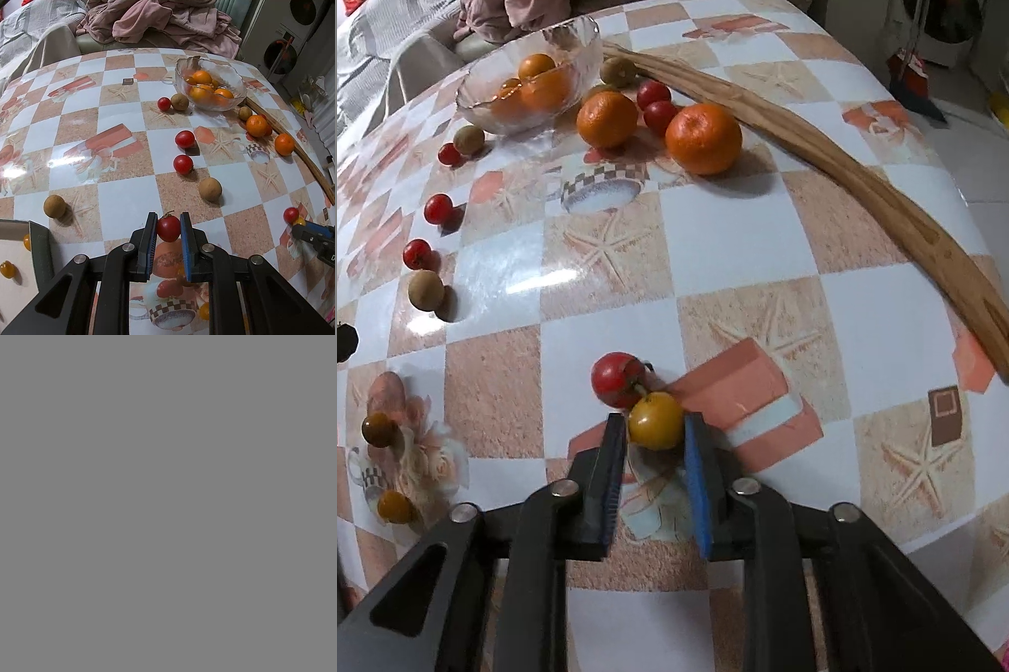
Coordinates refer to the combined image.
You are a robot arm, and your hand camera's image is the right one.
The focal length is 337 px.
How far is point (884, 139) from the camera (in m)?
0.146
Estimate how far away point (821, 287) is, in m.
0.135
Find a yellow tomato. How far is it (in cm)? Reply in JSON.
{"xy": [656, 420], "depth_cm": 11.6}
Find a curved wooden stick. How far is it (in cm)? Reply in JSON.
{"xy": [879, 185], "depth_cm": 12.9}
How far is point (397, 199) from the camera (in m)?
0.234
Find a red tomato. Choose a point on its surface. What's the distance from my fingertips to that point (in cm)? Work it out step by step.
Where the fingertips would meet: at (655, 432), depth ≈ 12.9 cm
Red tomato: at (618, 379), depth ≈ 12.1 cm
Forward = object depth − fingertip depth = 12.1 − 12.9 = -0.8 cm
Right of the fingertips ≈ -1.4 cm
Down from the fingertips ≈ -2.2 cm
Total distance = √(forward² + right² + down²) = √((-0.8)² + (-1.4)² + (-2.2)²) = 2.7 cm
